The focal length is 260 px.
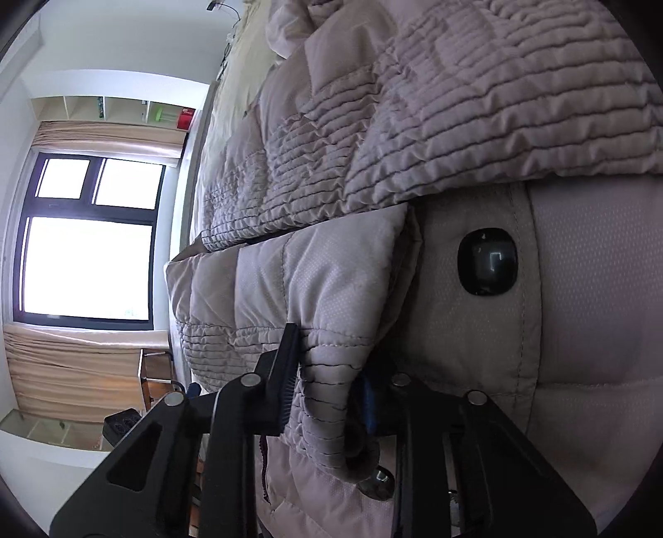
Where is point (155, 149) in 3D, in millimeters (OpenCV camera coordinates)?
(-1865, -1328, 2123)

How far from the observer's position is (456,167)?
8.5cm

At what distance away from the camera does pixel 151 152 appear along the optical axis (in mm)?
2140

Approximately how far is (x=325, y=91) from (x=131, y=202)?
3.203 m

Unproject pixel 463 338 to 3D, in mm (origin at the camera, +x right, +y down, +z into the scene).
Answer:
(62, 31, 103)

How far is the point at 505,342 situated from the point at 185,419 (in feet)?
0.404

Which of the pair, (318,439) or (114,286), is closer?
(318,439)

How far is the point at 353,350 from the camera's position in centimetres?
9.6

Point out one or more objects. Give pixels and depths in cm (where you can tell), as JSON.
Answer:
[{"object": "black snap button", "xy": [488, 261], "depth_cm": 9.6}, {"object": "large window", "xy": [87, 248]}]

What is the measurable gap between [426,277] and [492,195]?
51 mm

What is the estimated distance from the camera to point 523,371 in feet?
0.255

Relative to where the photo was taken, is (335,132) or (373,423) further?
(335,132)

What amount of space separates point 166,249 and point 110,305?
987mm

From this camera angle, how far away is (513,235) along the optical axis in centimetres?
8.7

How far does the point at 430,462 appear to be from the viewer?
0.047m

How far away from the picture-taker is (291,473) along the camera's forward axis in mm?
183

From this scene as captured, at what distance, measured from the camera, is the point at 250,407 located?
2.84 inches

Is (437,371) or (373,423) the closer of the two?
(373,423)
